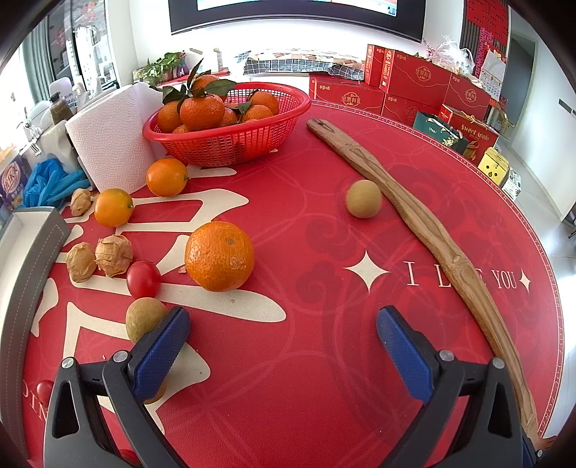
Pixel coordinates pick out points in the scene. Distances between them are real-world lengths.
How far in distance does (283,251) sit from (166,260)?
0.078 meters

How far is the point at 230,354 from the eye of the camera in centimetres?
10.0

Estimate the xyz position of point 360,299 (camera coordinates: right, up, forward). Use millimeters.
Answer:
(44, -30, 117)

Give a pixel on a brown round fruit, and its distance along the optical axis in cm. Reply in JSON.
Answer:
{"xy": [144, 319], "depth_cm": 8.8}

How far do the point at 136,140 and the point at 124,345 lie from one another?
0.544ft

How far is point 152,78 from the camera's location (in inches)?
44.50

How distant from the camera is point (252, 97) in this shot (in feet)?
0.659

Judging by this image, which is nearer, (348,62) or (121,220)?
(121,220)

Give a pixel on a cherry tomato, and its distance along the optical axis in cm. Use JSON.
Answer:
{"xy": [143, 278], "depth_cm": 10.5}

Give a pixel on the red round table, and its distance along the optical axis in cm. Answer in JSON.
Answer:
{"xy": [306, 396], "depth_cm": 8.8}

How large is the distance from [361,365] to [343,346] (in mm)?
14

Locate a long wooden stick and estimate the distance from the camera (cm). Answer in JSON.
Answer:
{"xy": [425, 230], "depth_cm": 13.6}

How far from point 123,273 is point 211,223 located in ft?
0.274

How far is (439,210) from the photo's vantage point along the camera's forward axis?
0.162 metres

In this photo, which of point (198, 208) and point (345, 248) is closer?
point (345, 248)

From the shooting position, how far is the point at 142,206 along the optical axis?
0.164 m

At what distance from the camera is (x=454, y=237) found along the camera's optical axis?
0.144 m

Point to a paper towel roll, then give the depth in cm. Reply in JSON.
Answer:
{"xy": [108, 137], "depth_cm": 12.6}

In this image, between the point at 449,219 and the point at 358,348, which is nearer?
the point at 358,348

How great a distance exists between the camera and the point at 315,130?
0.726ft

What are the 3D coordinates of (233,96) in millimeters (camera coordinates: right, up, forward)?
(-64, 196, 237)

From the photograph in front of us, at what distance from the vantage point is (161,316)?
0.095 m

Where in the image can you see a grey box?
(32,259)
